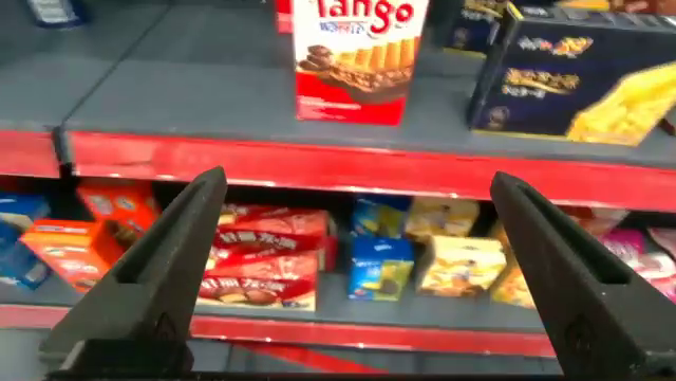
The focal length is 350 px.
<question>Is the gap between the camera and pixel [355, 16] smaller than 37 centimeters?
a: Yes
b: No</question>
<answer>a</answer>
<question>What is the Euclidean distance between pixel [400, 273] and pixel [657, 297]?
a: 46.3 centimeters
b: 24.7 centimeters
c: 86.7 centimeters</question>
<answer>a</answer>
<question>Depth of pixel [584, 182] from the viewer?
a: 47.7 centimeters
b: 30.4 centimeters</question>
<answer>b</answer>
